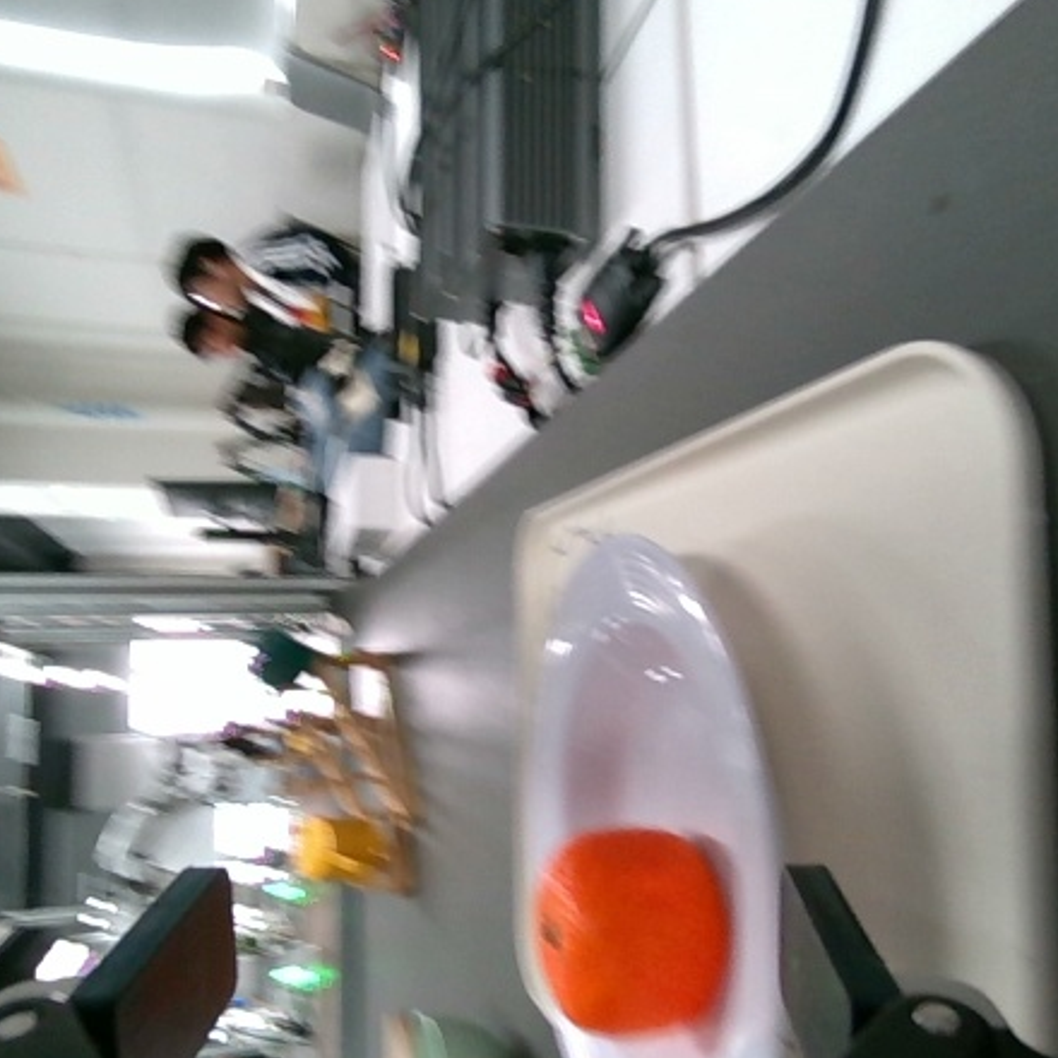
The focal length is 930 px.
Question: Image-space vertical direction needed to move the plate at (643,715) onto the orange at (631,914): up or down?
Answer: down

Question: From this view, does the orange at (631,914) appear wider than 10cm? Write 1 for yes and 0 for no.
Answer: 0

